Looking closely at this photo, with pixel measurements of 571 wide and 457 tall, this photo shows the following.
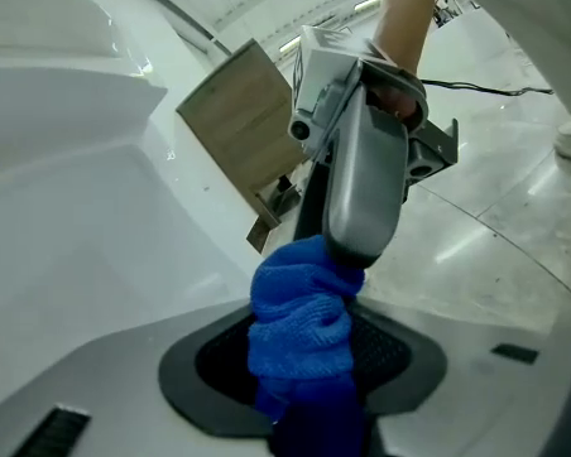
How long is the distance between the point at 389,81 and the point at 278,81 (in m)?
0.795

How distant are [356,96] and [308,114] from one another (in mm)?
58

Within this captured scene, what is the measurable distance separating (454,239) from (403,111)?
28.2 centimetres

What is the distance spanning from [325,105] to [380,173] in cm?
8.1

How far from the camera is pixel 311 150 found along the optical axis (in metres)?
0.168

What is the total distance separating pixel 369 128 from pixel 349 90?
43 millimetres

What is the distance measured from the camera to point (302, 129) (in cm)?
15.6

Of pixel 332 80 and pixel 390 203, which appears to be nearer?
pixel 390 203

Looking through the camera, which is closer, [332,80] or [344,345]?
[344,345]

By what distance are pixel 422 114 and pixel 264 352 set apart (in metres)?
0.168

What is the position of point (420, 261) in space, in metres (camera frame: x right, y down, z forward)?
(0.235, 0.065, 0.293)

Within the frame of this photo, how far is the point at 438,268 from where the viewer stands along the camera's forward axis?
10.05 inches

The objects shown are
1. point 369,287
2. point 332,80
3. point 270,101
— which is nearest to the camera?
point 332,80

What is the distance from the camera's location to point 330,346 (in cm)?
7.2

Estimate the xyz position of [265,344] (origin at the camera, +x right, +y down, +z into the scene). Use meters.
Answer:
(-0.008, 0.048, 0.075)

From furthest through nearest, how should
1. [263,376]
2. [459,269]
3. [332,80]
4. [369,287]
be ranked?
[369,287] > [459,269] > [332,80] > [263,376]

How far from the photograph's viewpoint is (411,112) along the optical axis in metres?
0.105

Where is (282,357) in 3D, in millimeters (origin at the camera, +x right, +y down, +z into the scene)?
(-2, 55, 75)

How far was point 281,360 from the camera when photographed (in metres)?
0.075

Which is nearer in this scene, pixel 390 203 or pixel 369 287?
pixel 390 203

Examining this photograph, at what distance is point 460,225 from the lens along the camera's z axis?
0.269 metres

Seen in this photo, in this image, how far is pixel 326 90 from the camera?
118 millimetres

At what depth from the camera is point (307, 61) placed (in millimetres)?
104
